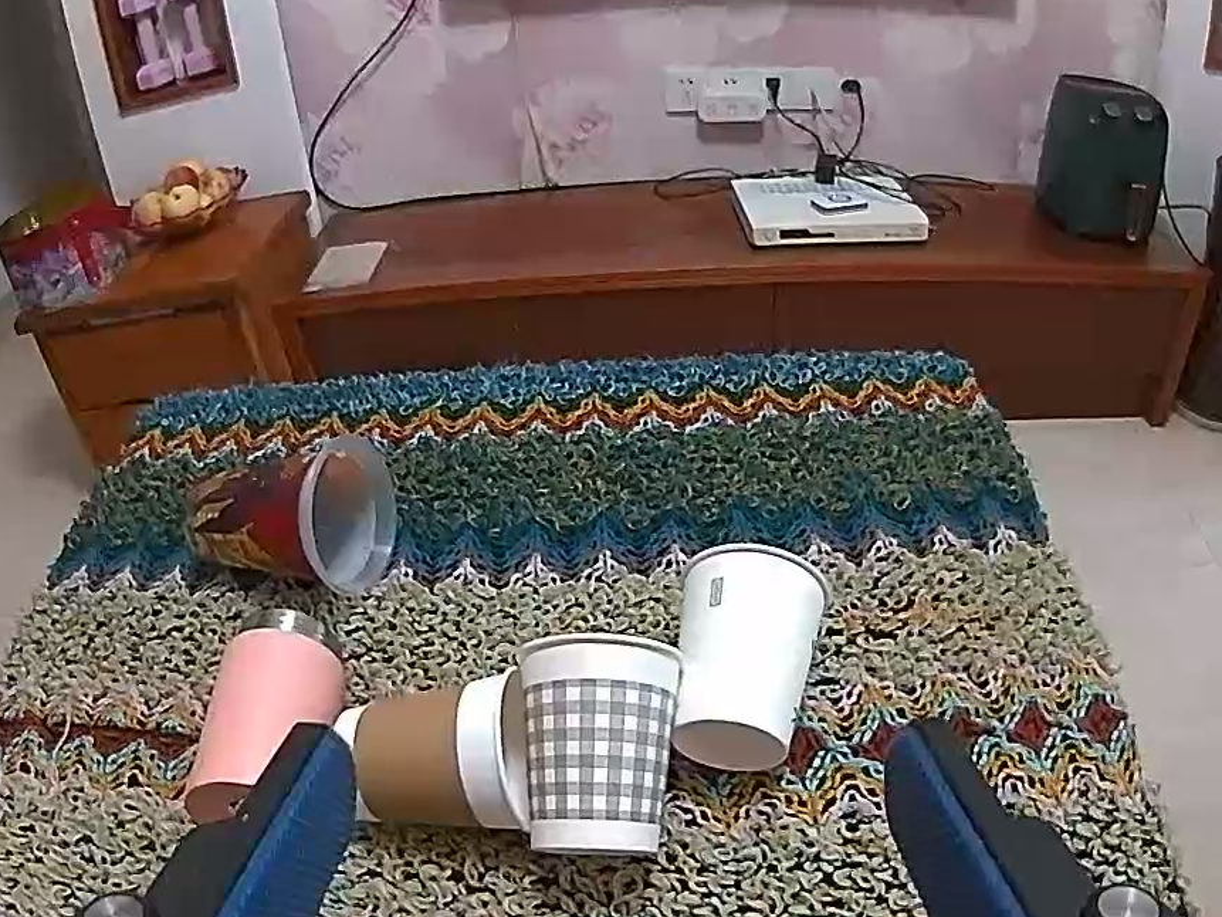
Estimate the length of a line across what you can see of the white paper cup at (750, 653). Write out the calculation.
Real size ≈ 10.1 cm
Edges: (743, 769), (758, 545)
Size in the image = √((758 - 743)² + (769 - 545)²) = 225 px
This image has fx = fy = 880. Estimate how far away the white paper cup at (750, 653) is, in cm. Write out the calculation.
Depth = focal length · real size / size in the image = 880 · 10.1 / 225 = 39.5 cm
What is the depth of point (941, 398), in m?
0.59
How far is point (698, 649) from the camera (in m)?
0.38
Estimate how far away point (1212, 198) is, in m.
1.42
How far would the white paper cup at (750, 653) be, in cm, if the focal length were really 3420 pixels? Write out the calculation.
Depth = focal length · real size / size in the image = 3420 · 10.1 / 225 = 153.5 cm
